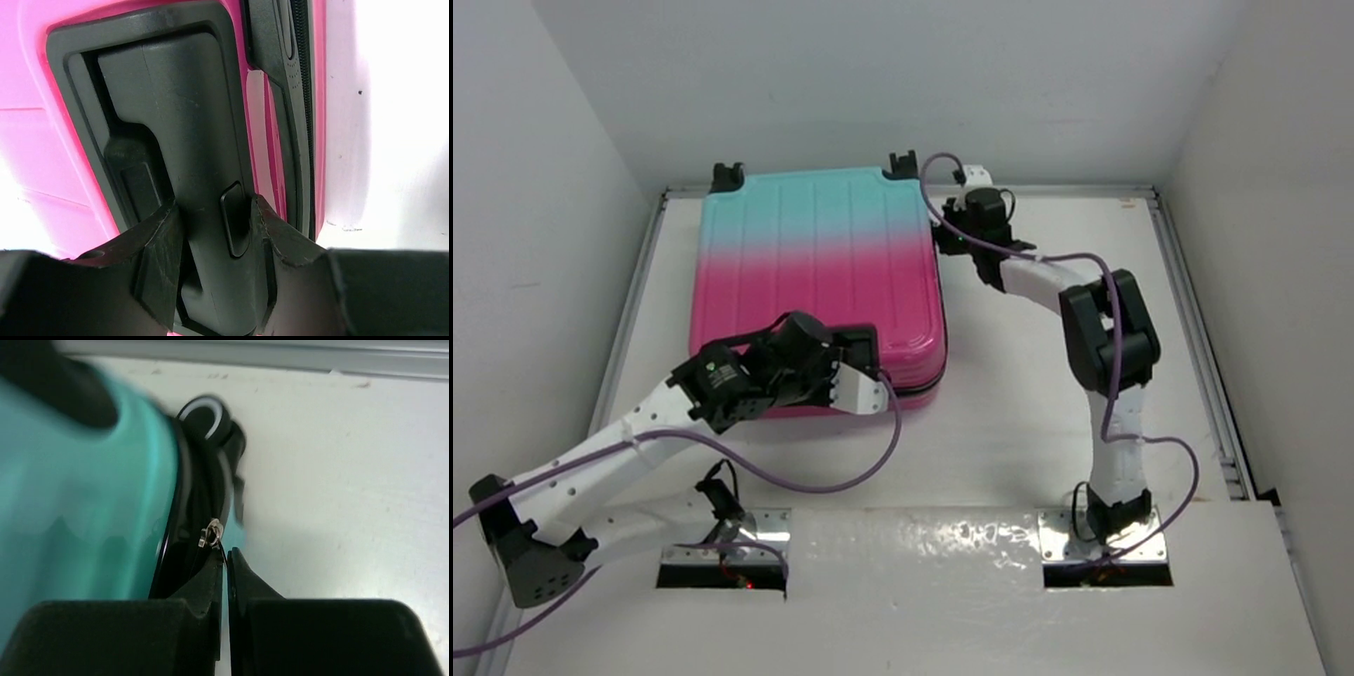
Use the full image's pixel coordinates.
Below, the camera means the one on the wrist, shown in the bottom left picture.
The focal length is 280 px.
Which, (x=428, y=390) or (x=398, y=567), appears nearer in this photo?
(x=398, y=567)

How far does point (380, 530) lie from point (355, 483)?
0.151 ft

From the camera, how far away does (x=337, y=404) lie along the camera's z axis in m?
0.266

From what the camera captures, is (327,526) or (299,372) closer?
(327,526)

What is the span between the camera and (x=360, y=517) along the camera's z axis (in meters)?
0.231

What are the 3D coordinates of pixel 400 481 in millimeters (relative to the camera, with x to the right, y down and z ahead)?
(148, -21, 230)

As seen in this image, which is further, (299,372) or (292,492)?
(299,372)

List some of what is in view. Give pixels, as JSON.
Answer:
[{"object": "black wheel", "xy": [211, 416]}]

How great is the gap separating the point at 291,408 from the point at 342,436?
5.9 centimetres

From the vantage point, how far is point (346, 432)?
25.6 cm

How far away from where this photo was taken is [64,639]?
3.0cm

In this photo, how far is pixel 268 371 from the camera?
0.978ft

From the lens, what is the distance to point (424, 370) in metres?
0.252

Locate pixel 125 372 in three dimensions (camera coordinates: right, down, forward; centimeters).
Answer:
(-13.3, -17.7, 35.7)

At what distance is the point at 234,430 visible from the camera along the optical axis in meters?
0.257

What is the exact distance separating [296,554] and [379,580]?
0.221 ft

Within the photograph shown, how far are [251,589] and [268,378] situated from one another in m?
0.270

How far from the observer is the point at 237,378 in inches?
12.04
